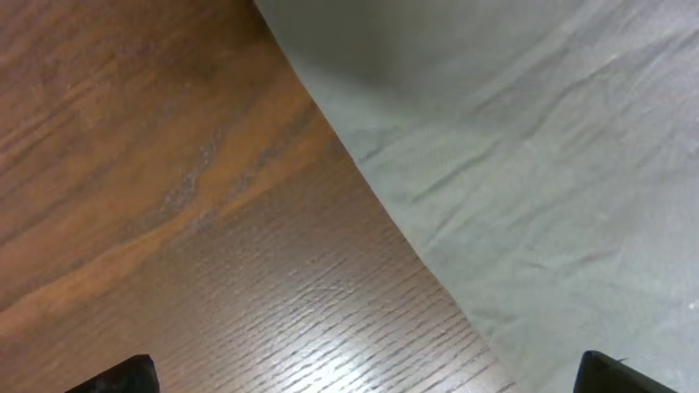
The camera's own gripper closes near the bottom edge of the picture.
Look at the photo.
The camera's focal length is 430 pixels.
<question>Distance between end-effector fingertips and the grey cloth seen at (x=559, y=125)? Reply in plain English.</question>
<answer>Distance from the claw tips to the grey cloth seen at (x=559, y=125) is estimated at 15.6 cm.</answer>
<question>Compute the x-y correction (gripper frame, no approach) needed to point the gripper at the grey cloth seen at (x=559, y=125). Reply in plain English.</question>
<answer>The alignment correction needed for the grey cloth seen at (x=559, y=125) in the end effector's frame is 8.8 cm right and 3.6 cm up.</answer>
